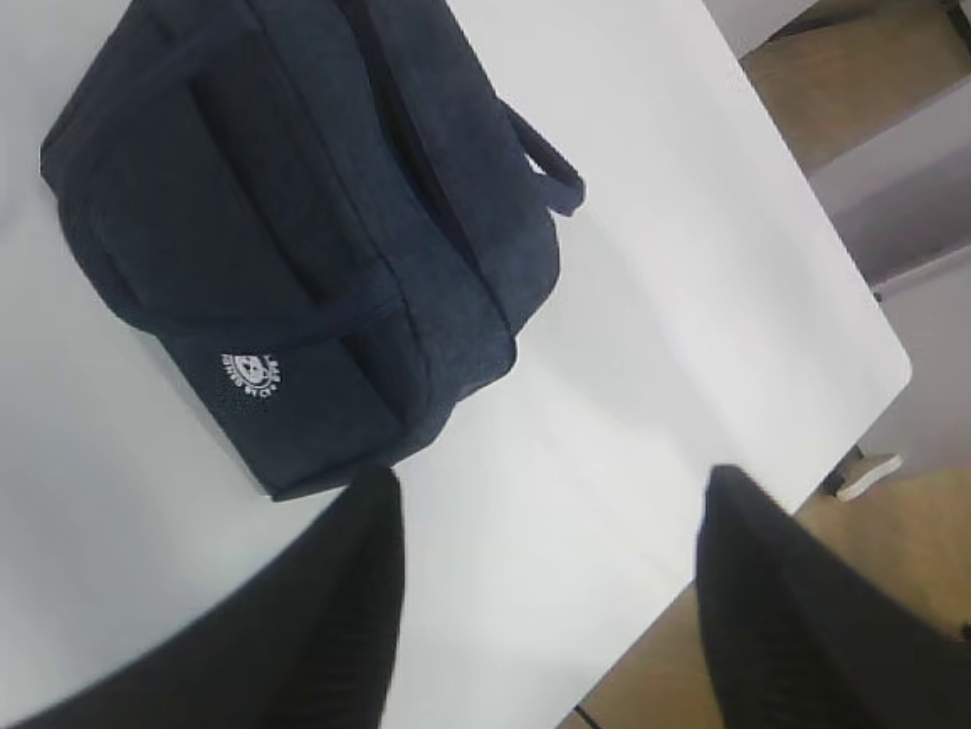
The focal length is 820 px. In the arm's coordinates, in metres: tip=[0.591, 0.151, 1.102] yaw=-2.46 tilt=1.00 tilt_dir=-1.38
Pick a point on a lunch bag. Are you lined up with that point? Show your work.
Lunch bag: pixel (288, 202)
Spot straight below the gripper: (87, 658)
Offset right in the picture: about 0.007 m
Offset up in the picture: about 0.154 m
Picture right, in the arm's axes = (cos(yaw), sin(yaw)) = (cos(-2.46), sin(-2.46)) = (-0.777, -0.630)
Picture up, in the arm's axes = (-sin(yaw), cos(yaw)) = (0.630, -0.777)
Move = offset right * picture right + offset up * picture up = 0.007 * (-0.777, -0.630) + 0.154 * (0.630, -0.777) = (0.092, -0.124) m
Target = tip + move = (0.591, 0.151) + (0.092, -0.124) = (0.683, 0.027) m
Distance to move = sqrt(0.092^2 + (-0.124)^2) = 0.154 m
Lined up (within 0.02 m)? 0.154 >= 0.02, so no
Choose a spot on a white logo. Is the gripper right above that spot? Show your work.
White logo: pixel (254, 375)
Spot straight below the gripper: (87, 658)
Offset right in the picture: about 0.027 m
Offset up in the picture: about 0.113 m
Picture right, in the arm's axes = (cos(yaw), sin(yaw)) = (cos(-2.46), sin(-2.46)) = (-0.777, -0.630)
Picture up, in the arm's axes = (-sin(yaw), cos(yaw)) = (0.630, -0.777)
Move = offset right * picture right + offset up * picture up = 0.027 * (-0.777, -0.630) + 0.113 * (0.630, -0.777) = (0.050, -0.105) m
Target = tip + move = (0.591, 0.151) + (0.050, -0.105) = (0.641, 0.046) m
Distance to move = sqrt(0.050^2 + (-0.105)^2) = 0.116 m
Lined up (within 0.02 m)? 0.116 >= 0.02, so no
